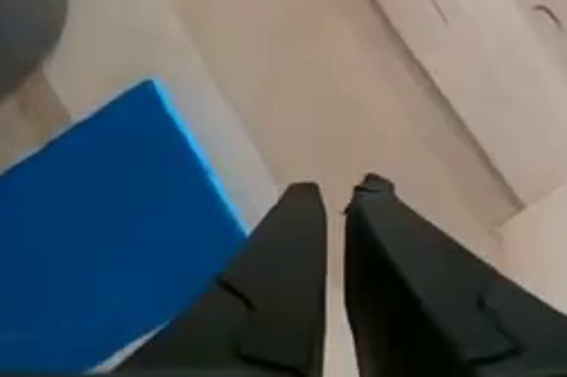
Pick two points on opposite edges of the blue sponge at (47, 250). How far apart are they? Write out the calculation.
Physical size ≈ 6.3 cm
Edges: (0, 176), (113, 353)
Size in the image = sqrt((113 - 0)^2 + (353 - 176)^2) = 210 px
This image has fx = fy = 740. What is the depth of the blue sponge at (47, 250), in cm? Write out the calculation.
Depth = focal length * physical size / size in the image = 740 * 6.3 / 210 = 22.2 cm
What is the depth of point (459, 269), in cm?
7.7
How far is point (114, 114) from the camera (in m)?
0.22
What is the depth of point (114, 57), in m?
0.23
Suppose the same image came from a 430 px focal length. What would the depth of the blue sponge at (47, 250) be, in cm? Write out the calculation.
Depth = focal length * physical size / size in the image = 430 * 6.3 / 210 = 12.9 cm
